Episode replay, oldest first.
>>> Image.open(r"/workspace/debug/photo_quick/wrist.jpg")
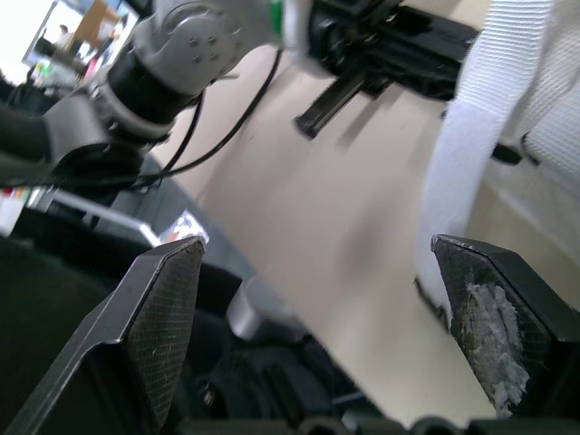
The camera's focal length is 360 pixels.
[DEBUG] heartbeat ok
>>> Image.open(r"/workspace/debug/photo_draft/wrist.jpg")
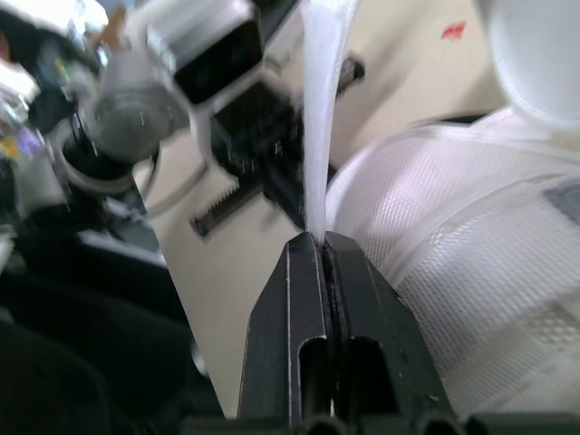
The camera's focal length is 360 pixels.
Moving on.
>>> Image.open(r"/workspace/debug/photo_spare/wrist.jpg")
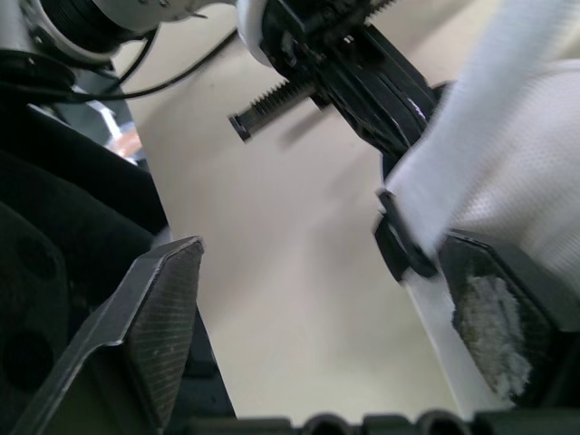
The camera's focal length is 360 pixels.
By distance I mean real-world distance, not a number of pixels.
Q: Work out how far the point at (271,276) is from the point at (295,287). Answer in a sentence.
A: The distance of the point at (271,276) from the point at (295,287) is about 0.7 in.
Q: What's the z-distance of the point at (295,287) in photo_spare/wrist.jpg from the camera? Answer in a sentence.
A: Seen from the camera, the point at (295,287) in photo_spare/wrist.jpg lies at a depth of 8.2 in.
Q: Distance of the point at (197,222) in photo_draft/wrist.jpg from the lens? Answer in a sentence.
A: Measured from the camera, the point at (197,222) in photo_draft/wrist.jpg is 8.2 in away.
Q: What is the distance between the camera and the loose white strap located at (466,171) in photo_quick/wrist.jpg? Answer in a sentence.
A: The loose white strap located at (466,171) in photo_quick/wrist.jpg is at a depth of 4.3 in.
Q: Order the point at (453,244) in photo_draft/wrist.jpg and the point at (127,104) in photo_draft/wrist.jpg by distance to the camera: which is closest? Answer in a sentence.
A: In the depth comparison of the point at (453,244) in photo_draft/wrist.jpg and the point at (127,104) in photo_draft/wrist.jpg, the closer one is the point at (453,244) in photo_draft/wrist.jpg.
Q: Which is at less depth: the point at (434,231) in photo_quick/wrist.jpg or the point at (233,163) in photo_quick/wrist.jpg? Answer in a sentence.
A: Between the point at (434,231) in photo_quick/wrist.jpg and the point at (233,163) in photo_quick/wrist.jpg, the one more in the foreground is the point at (434,231) in photo_quick/wrist.jpg.
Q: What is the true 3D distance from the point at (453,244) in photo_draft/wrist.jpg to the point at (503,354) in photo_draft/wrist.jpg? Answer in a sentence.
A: The point at (453,244) in photo_draft/wrist.jpg and the point at (503,354) in photo_draft/wrist.jpg sit about 0.9 in from each other.
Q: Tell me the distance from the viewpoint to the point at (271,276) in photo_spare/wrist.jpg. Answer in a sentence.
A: From the look of it, the point at (271,276) in photo_spare/wrist.jpg is 8.6 in from the camera.
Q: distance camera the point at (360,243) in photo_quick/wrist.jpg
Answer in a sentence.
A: From the look of it, the point at (360,243) in photo_quick/wrist.jpg is 9.0 in from the camera.
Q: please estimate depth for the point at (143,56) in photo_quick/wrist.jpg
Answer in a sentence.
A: The point at (143,56) in photo_quick/wrist.jpg sits 8.5 in from the camera.
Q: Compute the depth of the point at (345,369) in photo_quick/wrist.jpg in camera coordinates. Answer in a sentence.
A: The point at (345,369) in photo_quick/wrist.jpg appears at a camera distance of 8.0 in.
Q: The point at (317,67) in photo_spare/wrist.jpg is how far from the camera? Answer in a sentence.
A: The point at (317,67) in photo_spare/wrist.jpg has a depth from the camera of 5.5 in.
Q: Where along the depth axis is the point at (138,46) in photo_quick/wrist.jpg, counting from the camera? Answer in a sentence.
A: From where the picture was taken, the point at (138,46) in photo_quick/wrist.jpg is about 8.5 in away.
